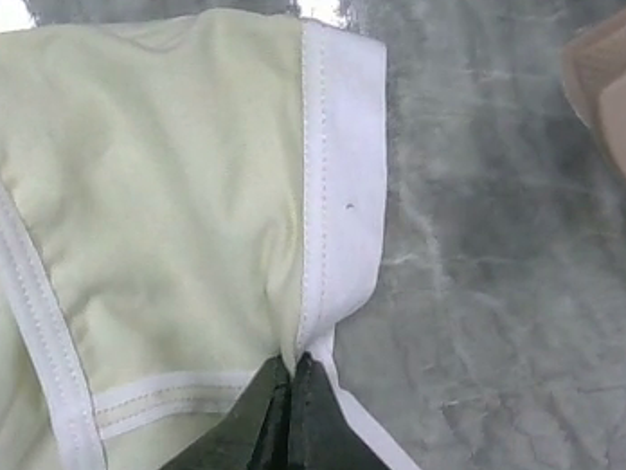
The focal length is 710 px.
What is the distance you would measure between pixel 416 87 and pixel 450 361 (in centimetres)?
6.0

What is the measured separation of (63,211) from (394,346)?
0.248 feet

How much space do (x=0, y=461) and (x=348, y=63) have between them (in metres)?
0.114

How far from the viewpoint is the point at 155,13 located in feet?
0.481

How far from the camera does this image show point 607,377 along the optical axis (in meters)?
0.159

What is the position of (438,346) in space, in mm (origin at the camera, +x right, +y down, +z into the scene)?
(28, 25, 155)

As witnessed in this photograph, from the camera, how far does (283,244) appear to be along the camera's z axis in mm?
148

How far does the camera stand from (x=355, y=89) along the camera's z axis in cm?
14.5

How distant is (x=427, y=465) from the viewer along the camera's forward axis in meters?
0.156

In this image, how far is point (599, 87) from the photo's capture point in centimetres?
9.6

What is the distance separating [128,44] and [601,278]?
0.113 metres

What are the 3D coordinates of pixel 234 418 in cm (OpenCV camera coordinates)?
(-1.2, 2.8, 10.6)

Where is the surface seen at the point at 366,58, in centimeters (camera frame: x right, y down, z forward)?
(1.1, -3.5, 14.5)

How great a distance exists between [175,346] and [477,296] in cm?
6.7

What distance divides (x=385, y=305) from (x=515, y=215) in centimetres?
3.5

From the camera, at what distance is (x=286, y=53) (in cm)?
14.6

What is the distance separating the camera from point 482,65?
15.3cm

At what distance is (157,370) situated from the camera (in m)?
0.152
